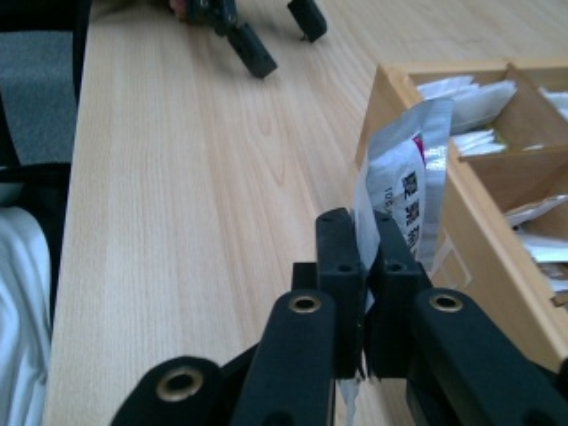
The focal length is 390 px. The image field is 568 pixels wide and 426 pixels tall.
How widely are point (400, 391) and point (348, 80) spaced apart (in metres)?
0.25

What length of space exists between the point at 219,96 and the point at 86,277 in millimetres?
166

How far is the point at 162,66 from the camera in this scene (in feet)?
1.07

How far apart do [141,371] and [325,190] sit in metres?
0.14

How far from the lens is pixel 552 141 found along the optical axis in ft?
0.62

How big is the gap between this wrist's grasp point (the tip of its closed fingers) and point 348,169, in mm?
157

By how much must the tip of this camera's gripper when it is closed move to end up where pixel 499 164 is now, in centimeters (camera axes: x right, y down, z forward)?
(8.0, -2.9, 5.9)

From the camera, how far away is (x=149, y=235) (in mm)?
224

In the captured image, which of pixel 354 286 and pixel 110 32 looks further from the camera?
pixel 110 32

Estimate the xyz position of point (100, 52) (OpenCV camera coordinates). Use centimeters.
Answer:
(-15.1, -13.4, 33.4)

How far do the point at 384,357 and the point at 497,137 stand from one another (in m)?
0.20

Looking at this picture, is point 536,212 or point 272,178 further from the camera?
point 272,178

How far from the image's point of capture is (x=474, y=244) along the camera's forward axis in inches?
5.78

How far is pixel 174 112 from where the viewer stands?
0.29 m

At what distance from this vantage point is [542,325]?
11.8 centimetres

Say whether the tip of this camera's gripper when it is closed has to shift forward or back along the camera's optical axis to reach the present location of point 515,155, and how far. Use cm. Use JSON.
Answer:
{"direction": "forward", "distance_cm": 5.7}

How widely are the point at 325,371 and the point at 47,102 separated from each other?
143.5 cm

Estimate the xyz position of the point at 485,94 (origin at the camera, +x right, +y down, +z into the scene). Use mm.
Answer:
(113, -66, 205)

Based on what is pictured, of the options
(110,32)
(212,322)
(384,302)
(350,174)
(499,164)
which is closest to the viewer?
(384,302)

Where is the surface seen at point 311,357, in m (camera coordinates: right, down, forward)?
(0.004, 0.021, 0.056)

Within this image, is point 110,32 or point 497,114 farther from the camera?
point 110,32

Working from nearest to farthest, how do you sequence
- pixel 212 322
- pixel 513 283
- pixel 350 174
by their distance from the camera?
pixel 513 283
pixel 212 322
pixel 350 174

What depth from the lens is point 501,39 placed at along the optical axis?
1.280 feet

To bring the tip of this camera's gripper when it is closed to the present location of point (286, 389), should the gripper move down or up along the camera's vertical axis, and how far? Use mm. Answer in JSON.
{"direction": "down", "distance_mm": 17}

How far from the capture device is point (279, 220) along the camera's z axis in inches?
9.17

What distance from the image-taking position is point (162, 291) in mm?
203

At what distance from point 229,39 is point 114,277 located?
19.8 centimetres
